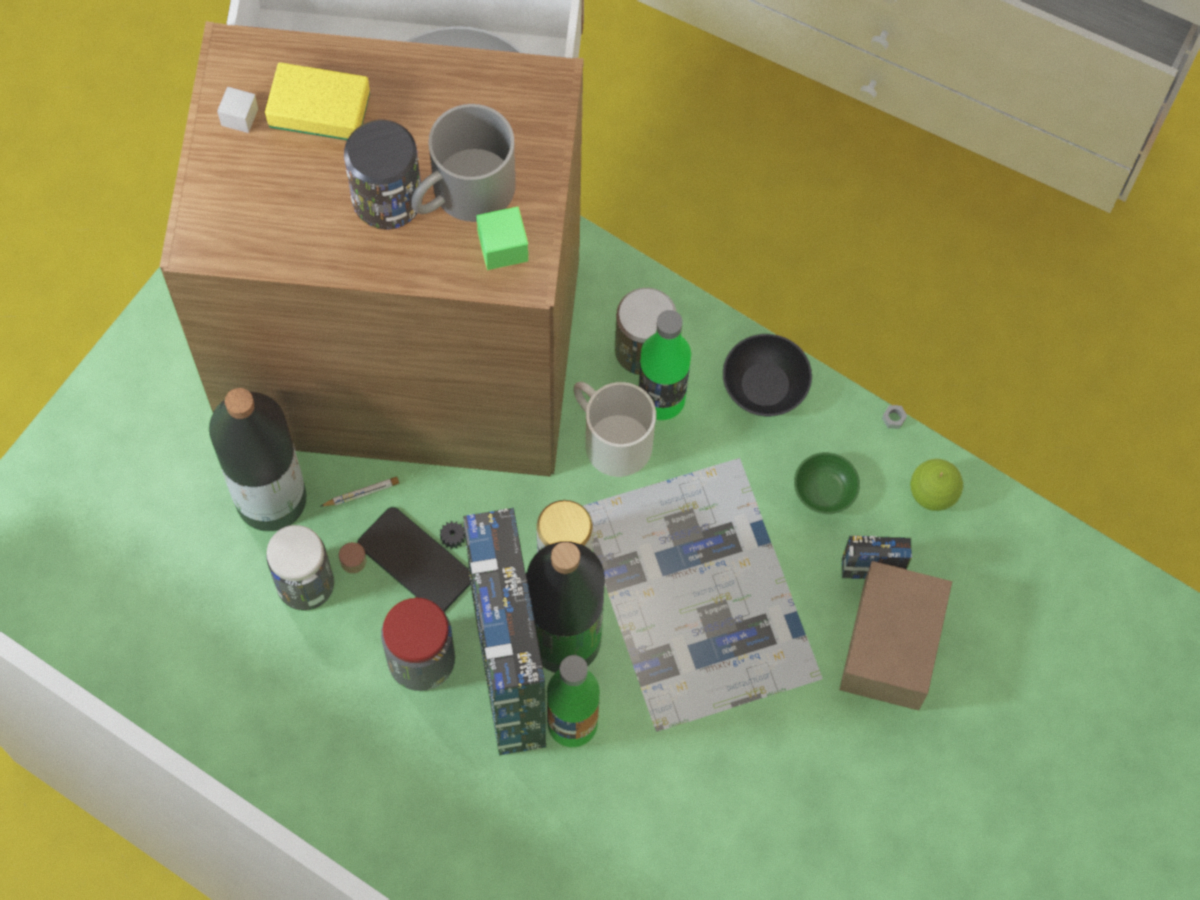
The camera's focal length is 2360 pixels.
1. Find the depth of the cube @ (238, 109). I need it in centimetres.
249 centimetres
2. Find the depth of the bottle @ (573, 703). I need it in centimetres.
263 centimetres
3. Find the depth of the can @ (637, 324). I need it in centimetres.
286 centimetres
